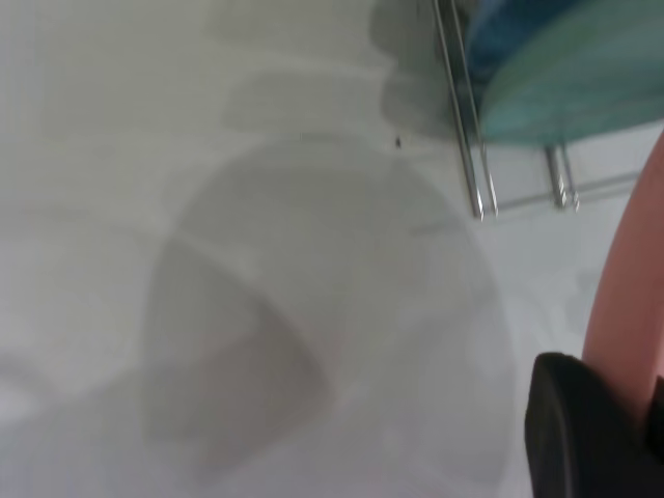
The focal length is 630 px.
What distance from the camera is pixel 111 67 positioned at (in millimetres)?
228

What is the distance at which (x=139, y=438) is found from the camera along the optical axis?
224mm

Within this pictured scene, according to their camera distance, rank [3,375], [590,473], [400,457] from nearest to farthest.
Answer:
1. [590,473]
2. [3,375]
3. [400,457]

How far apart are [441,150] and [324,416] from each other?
0.15 meters

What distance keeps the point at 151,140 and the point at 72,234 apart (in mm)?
45

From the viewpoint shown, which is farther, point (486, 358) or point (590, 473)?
point (486, 358)

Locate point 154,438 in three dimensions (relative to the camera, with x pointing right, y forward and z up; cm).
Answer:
(-6.5, 22.7, -6.4)

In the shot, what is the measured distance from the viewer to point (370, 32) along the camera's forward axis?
0.31 metres

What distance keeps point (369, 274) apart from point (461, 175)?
87 millimetres

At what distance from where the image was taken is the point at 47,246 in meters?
0.21

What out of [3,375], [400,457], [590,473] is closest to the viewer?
[590,473]

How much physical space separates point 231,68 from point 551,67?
12.5 centimetres

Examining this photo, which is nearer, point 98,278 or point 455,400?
point 98,278

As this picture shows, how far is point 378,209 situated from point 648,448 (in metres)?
0.21

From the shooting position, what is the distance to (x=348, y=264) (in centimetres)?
28.4

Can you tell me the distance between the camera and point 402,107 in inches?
12.48

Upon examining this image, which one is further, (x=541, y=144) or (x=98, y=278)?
(x=541, y=144)

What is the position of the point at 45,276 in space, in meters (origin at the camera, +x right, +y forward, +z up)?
(-0.097, 0.211, -0.007)

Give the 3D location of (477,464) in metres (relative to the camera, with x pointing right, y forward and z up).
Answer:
(0.071, 0.328, -0.107)

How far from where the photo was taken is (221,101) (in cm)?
25.3

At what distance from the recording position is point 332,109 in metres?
0.29

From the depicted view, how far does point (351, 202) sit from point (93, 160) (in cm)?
11.3

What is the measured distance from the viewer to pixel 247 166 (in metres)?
0.26
